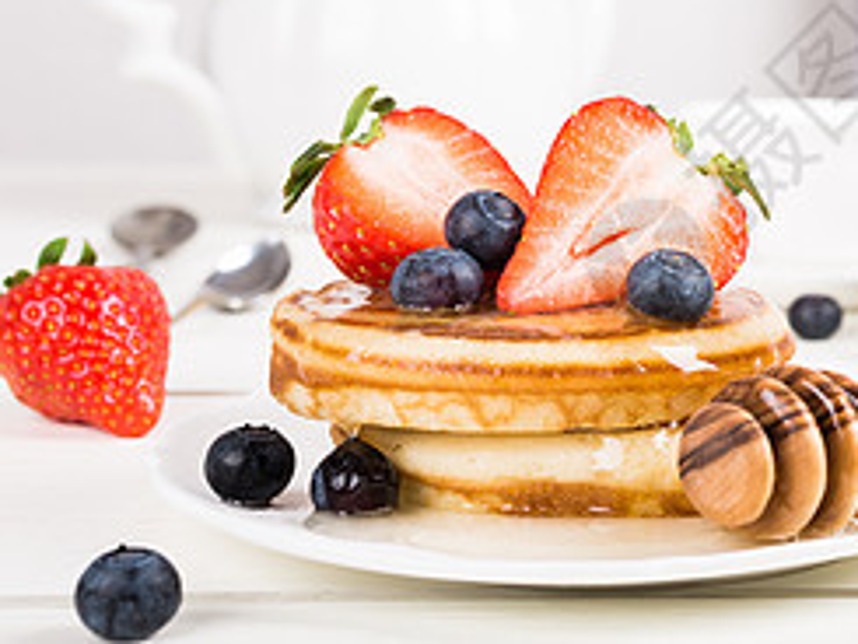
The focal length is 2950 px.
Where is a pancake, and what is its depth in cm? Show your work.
Position in the image: (509, 362)
Edges: (271, 362), (789, 355)
Size in pixels = sqrt((789 - 271)**2 + (362 - 355)**2) = 518 px
Actual size ~ 9.9 cm
Depth = focal length * actual size / size in pixels = 2950 * 9.9 / 518 = 56.4 cm
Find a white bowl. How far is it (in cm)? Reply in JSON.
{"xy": [831, 169], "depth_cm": 83.5}
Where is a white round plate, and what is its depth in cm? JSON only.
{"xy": [562, 537], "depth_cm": 55.3}
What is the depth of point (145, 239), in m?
0.940
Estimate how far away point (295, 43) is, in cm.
103.5
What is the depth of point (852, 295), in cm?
82.0
